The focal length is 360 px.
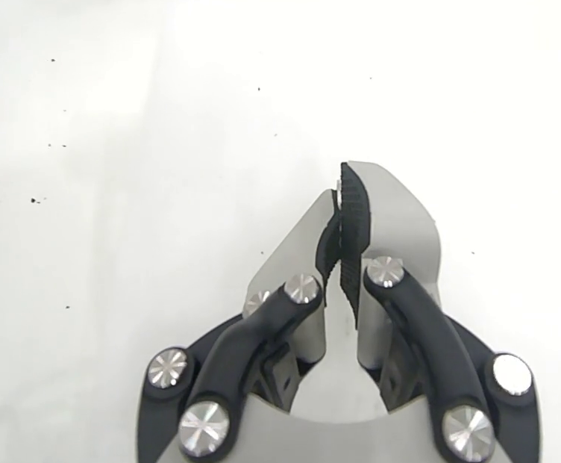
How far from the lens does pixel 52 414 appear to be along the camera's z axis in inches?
6.52

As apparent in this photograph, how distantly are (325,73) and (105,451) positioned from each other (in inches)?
8.51

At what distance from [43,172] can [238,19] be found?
0.470 feet

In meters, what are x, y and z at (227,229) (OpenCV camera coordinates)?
(-0.024, -0.001, 0.181)

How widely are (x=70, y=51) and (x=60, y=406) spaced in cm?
19.0

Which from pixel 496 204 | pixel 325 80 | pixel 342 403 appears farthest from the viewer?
pixel 325 80

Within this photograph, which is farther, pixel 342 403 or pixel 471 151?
pixel 471 151

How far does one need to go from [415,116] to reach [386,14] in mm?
81

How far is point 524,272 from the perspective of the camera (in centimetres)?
17.2

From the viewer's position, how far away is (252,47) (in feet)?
0.69

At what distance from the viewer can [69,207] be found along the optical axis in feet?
0.61

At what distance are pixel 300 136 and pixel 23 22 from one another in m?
0.19

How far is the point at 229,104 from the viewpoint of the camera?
199mm

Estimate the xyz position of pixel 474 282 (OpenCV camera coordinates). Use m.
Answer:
(0.099, 0.026, 0.171)

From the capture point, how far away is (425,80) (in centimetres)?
20.2

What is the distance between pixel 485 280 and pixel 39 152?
24.3 centimetres

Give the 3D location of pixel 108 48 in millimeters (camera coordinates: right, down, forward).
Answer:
(-103, -110, 210)

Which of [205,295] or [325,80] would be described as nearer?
[205,295]

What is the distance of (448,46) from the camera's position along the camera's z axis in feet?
0.69

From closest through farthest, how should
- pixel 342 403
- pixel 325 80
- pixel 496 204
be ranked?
pixel 342 403 < pixel 496 204 < pixel 325 80

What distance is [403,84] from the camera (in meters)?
0.20

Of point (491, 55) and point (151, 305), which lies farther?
point (491, 55)

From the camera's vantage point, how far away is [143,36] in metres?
0.21
